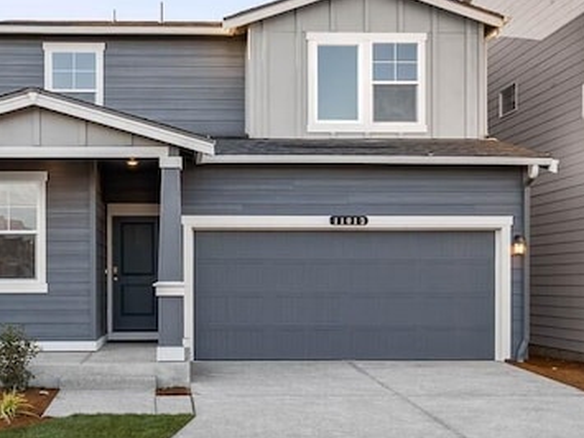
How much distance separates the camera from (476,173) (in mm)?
11520

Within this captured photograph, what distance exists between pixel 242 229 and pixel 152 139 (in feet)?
7.81

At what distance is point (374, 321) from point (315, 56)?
415 cm

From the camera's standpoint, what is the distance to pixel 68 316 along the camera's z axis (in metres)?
10.2

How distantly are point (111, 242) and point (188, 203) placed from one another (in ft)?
5.36

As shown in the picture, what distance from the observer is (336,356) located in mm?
11359

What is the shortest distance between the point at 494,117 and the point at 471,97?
3.86m

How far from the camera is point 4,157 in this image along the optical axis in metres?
9.17

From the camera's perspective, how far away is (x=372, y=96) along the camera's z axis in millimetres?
12034

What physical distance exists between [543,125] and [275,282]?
6044 millimetres

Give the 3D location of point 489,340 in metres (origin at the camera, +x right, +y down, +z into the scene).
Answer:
(2.88, 1.77, 11.64)

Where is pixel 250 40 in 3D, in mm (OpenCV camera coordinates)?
(-649, -2795, 12040)

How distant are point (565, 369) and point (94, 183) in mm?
7333

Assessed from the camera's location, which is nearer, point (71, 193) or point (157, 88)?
point (71, 193)

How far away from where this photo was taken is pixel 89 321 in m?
10.2

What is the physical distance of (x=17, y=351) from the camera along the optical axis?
8450mm

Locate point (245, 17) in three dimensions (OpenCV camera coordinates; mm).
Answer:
(-721, -3135, 11952)

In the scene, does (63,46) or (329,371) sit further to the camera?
(63,46)

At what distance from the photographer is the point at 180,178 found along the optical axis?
10.1 metres

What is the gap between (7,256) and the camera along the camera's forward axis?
10193 mm
